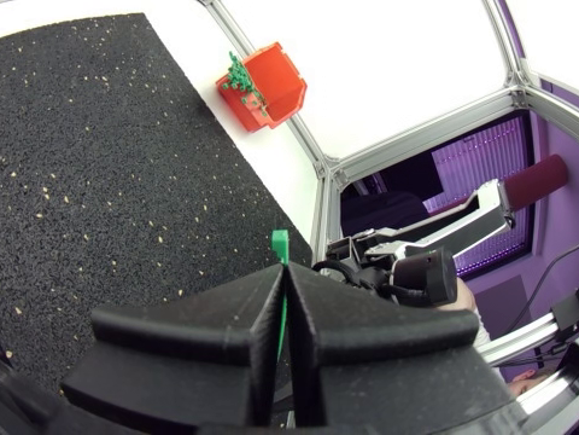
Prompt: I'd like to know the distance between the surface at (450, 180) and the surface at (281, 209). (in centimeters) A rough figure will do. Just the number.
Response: 273

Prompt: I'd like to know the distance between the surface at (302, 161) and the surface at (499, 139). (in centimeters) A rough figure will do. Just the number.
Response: 268

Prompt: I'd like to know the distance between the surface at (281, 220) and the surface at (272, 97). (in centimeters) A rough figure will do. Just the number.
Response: 35

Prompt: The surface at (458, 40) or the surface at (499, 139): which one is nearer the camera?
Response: surface at (458, 40)

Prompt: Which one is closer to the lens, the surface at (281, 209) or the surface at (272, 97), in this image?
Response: surface at (281, 209)

